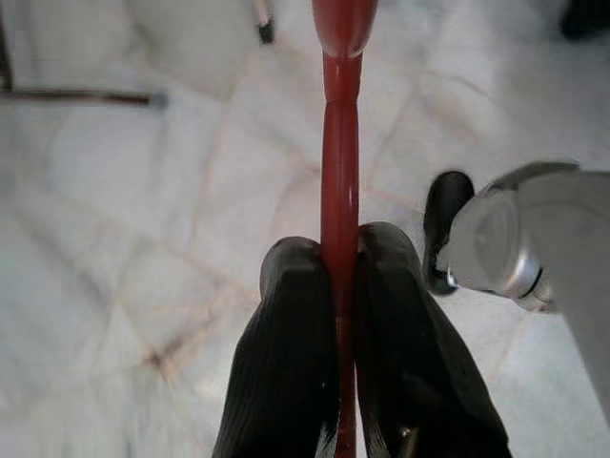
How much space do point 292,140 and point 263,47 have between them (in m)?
0.154

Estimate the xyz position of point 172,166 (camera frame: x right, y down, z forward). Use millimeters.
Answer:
(-240, -110, 667)

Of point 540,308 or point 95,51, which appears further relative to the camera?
point 95,51

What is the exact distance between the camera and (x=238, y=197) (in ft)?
2.116

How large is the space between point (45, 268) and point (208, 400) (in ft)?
1.392

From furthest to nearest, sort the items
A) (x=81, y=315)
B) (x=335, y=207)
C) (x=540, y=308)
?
(x=81, y=315) → (x=540, y=308) → (x=335, y=207)

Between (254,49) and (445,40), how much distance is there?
0.962 ft

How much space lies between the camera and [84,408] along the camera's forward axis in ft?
2.533

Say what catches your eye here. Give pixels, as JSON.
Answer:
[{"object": "red hanger", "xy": [340, 172]}]

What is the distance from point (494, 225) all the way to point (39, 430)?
3.235 ft

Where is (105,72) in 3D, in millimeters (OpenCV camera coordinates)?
(-394, -302, 733)

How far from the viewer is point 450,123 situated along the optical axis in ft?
1.877

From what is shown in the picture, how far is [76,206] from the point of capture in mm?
743

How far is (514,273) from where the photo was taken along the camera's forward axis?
246 millimetres

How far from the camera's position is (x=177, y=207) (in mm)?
671

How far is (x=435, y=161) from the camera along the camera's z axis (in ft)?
1.910

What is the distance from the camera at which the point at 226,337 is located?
67.6 centimetres

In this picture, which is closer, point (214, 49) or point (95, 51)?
point (214, 49)
